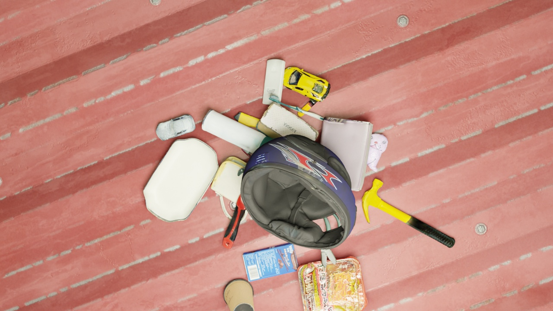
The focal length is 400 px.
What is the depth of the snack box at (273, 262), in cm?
120.0
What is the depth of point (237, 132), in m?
1.117
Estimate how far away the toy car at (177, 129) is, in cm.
119.0
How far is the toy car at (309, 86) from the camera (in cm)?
116.7
